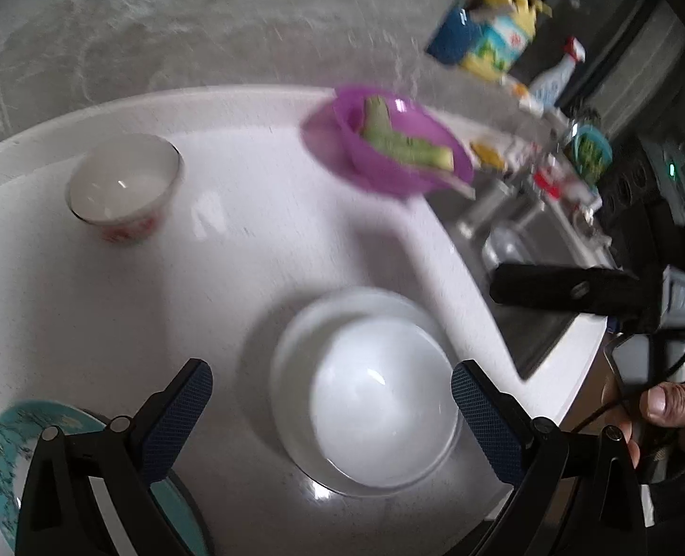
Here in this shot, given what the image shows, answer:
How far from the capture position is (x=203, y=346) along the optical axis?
7.42 inches

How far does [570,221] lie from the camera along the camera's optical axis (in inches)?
27.73

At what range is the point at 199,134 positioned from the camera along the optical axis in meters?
0.287

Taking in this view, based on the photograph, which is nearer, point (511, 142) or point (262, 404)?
point (262, 404)

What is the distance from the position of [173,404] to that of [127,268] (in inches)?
6.89

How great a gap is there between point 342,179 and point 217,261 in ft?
0.604

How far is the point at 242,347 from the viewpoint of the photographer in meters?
0.200

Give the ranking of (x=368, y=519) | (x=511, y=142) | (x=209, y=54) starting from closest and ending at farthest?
(x=368, y=519)
(x=209, y=54)
(x=511, y=142)

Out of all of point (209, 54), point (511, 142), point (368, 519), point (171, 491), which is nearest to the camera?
point (171, 491)

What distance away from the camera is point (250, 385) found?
189mm

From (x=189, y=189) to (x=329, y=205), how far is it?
5.76 inches

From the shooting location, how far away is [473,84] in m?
0.417

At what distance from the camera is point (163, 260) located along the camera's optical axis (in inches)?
8.08

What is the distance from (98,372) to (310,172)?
29.1 centimetres

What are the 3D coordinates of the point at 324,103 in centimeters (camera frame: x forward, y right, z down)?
(34.5, -2.3, -23.7)

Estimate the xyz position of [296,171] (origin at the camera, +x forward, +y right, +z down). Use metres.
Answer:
(0.312, -0.051, -0.121)

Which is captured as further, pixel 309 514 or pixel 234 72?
pixel 234 72

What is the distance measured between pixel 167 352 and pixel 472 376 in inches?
7.48

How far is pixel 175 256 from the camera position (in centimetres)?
21.1

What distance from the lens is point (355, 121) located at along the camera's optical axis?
0.332m

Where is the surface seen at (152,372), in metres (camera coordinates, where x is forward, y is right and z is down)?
(0.164, -0.131, 0.064)

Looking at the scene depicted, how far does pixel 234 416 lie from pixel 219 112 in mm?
319
